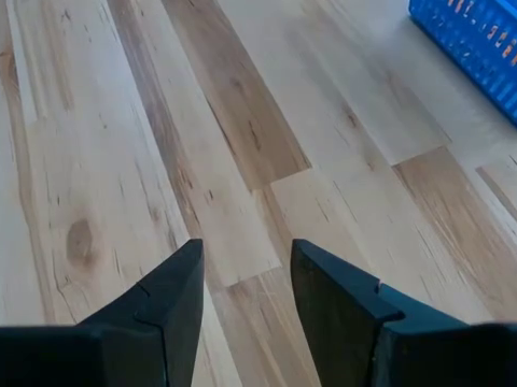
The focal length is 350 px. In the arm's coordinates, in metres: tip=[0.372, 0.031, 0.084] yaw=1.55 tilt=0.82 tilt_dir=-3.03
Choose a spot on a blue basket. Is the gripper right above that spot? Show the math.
Blue basket: pixel (488, 32)
Spot straight below the gripper: (260, 300)
Error right in the image ≈ 0.143 m
Error up in the image ≈ 0.146 m
Image right, in the arm's axes = (cos(yaw), sin(yaw)) = (cos(1.55), sin(1.55)) = (0.021, 1.000)
Image up, in the arm's axes = (-sin(yaw), cos(yaw)) = (-1.000, 0.021)
Move = error right × image right + error up × image up = 0.143 × (0.021, 1.000) + 0.146 × (-1.000, 0.021) = (-0.143, 0.146) m
Goal = tip + move = (0.372, 0.031) + (-0.143, 0.146) = (0.229, 0.177) m
Distance to move = √((-0.143)² + 0.146²) = 0.204 m
Lined up (within 0.02 m)? 0.204 ≥ 0.02, so no
